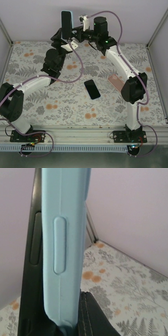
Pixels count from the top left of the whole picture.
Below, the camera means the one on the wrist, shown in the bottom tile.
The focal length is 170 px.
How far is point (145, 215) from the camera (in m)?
0.42
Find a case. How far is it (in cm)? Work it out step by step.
Pixel: (65, 225)
Edge pixels: (43, 239), (84, 239)
Size in pixels = 84 − 43 = 41 px
Real size ≈ 1.2 cm
Distance from the camera = focal length × real size ÷ size in pixels = 170 × 1.2 ÷ 41 = 5.0 cm
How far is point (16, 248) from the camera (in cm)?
63.3
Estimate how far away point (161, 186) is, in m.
0.34
